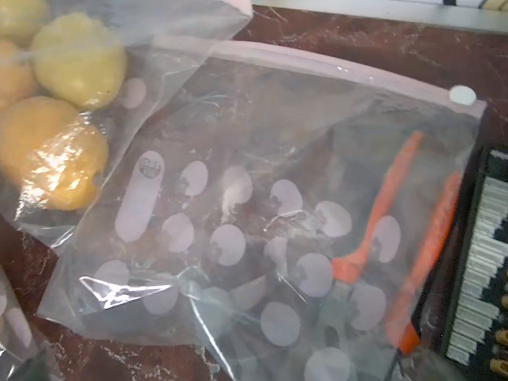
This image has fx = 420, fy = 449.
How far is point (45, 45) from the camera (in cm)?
31.9
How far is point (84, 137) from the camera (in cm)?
29.1
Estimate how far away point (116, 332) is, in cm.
28.2
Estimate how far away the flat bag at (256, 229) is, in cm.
27.2
